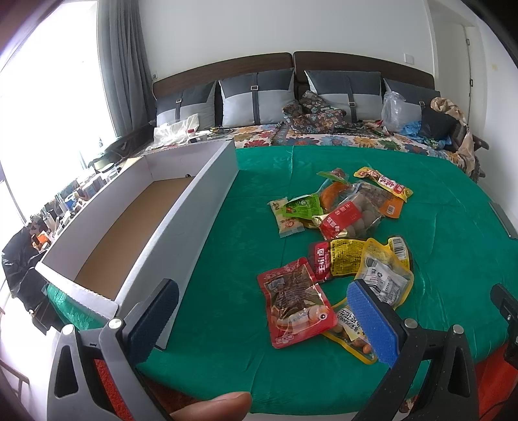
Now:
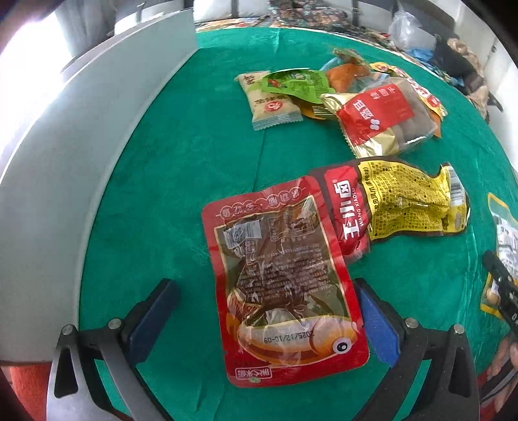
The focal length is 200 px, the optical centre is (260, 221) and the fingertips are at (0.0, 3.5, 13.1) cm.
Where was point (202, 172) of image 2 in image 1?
[254, 258]
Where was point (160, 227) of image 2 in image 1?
[233, 282]
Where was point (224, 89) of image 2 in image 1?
[261, 211]
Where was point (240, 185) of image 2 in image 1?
[273, 265]
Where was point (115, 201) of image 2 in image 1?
[204, 270]
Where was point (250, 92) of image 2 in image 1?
[277, 215]
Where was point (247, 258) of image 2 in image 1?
[279, 291]
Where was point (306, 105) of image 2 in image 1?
[306, 221]
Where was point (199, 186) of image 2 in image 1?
[253, 265]
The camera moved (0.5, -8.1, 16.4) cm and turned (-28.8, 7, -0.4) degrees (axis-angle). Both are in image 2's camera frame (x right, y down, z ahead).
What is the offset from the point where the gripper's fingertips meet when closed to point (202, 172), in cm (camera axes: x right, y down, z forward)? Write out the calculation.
In image 1: (254, 258)
Lens distortion: too large to triangulate
Depth by eye ≈ 15.8 cm
Right of the camera ≈ -4.9 cm
Down from the camera ≈ -4.1 cm
Offset = (right, down, depth) − fingertips = (-4.9, -4.1, 15.8) − (0.0, 3.5, 13.1) = (-4.9, -7.6, 2.7) cm
Between the fingers? no
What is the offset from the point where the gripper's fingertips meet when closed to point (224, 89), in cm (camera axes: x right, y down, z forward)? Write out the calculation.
In image 1: (261, 211)
Lens distortion: too large to triangulate
Depth by eye ≈ 20.5 cm
Right of the camera ≈ -4.5 cm
Down from the camera ≈ -16.3 cm
Offset = (right, down, depth) − fingertips = (-4.5, -16.3, 20.5) − (0.0, 3.5, 13.1) = (-4.5, -19.8, 7.4) cm
Between the fingers? no
